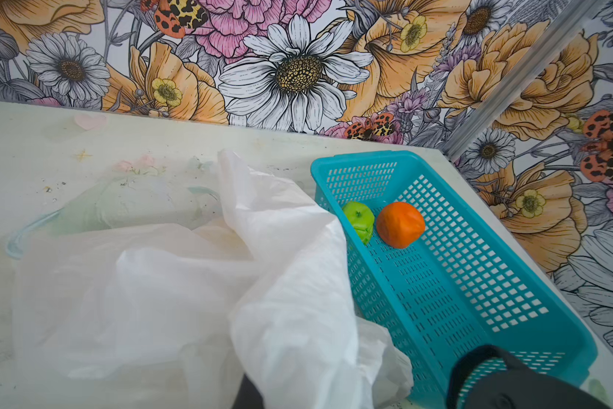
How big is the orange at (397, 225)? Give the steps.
True size: about 7.7 cm
Opposite edges: (383, 240), (415, 208)
Size in the image = sqrt((415 - 383)^2 + (240 - 208)^2) = 45 px
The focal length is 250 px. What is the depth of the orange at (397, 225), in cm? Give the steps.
Distance from the camera = focal length * true size / size in the image = 250 * 7.7 / 45 = 42.8 cm
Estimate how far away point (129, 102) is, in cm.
54.2
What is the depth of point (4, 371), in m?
0.246
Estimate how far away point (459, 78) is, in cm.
63.6
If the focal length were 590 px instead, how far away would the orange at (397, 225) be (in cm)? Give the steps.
Distance from the camera = focal length * true size / size in the image = 590 * 7.7 / 45 = 101.0 cm
